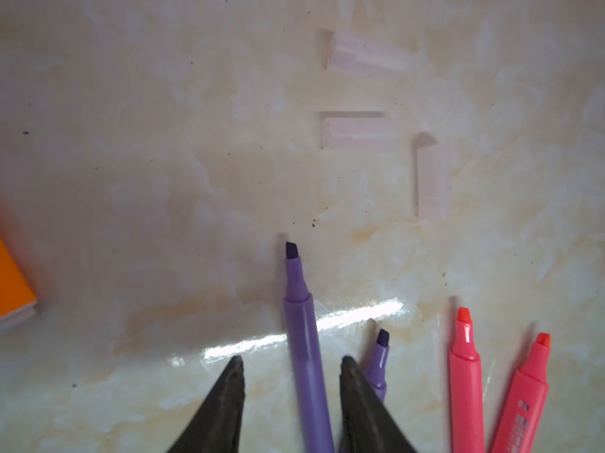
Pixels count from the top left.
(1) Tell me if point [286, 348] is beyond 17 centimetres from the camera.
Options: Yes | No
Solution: No
